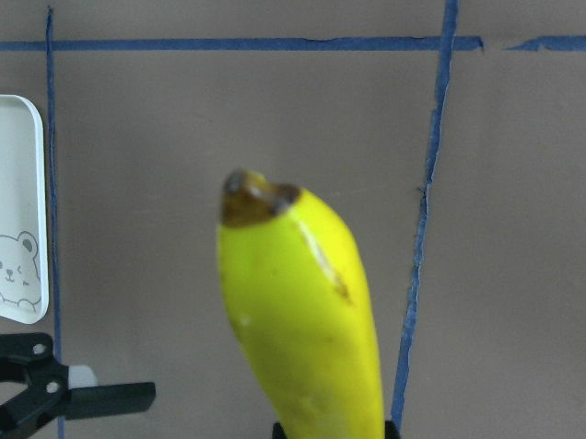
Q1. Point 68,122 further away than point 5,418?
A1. Yes

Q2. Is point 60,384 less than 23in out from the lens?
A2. Yes

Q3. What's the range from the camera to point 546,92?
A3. 11.6in

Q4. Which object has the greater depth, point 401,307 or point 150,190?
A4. Point 150,190

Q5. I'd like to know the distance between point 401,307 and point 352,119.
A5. 6.4in

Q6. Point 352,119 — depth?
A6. 13.6in

